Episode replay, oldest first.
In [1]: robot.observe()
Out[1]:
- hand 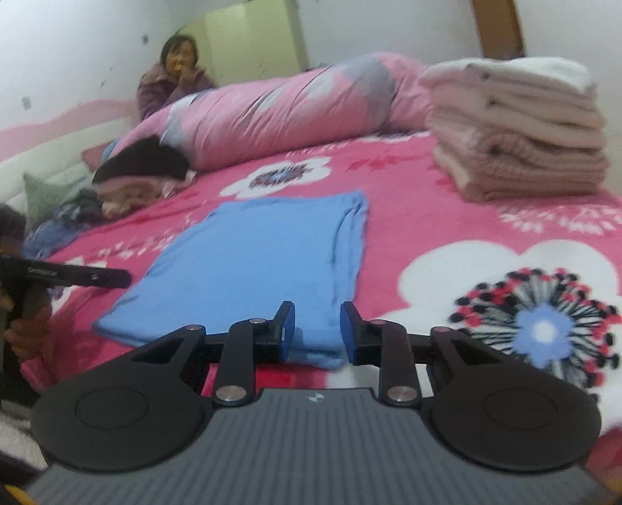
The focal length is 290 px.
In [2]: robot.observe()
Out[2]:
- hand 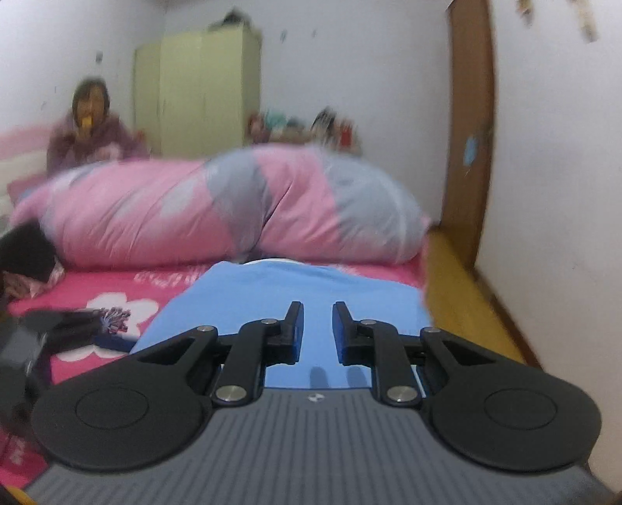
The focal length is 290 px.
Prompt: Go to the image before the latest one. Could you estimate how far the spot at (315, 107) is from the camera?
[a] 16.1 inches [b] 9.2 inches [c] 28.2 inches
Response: [c] 28.2 inches

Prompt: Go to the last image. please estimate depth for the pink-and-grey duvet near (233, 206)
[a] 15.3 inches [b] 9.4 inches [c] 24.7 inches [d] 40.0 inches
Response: [c] 24.7 inches

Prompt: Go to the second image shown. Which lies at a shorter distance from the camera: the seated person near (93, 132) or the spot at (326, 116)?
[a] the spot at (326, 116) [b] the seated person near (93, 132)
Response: [b] the seated person near (93, 132)

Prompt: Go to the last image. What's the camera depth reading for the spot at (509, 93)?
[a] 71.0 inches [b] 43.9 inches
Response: [b] 43.9 inches

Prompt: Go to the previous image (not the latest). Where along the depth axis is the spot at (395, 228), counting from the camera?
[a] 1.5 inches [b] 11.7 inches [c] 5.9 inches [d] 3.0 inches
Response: [b] 11.7 inches

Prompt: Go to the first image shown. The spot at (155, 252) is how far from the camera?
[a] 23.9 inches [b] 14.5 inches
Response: [b] 14.5 inches

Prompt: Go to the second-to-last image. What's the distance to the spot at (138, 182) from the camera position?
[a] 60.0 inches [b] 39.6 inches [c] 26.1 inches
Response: [c] 26.1 inches

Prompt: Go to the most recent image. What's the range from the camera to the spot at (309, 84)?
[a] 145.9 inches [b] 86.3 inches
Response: [b] 86.3 inches

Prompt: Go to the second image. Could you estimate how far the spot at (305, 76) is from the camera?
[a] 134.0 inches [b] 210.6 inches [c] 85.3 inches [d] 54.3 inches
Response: [c] 85.3 inches

